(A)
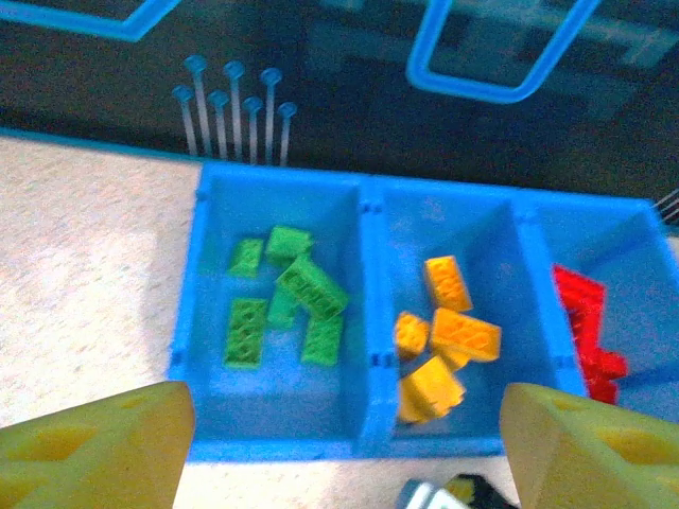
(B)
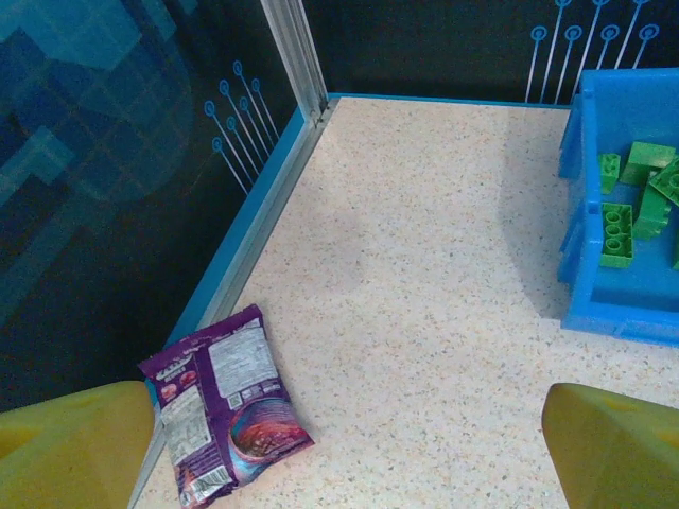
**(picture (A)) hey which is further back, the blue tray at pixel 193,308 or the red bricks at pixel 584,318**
The red bricks lies farther out.

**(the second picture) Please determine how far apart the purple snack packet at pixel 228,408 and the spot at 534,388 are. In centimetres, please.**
It's about 27.6 centimeters.

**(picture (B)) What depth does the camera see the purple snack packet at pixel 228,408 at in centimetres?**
It's 38.0 centimeters away.

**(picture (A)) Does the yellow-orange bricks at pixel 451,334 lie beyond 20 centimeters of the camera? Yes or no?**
Yes

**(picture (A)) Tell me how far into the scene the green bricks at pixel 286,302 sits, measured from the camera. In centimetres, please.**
It's 39.7 centimeters away.

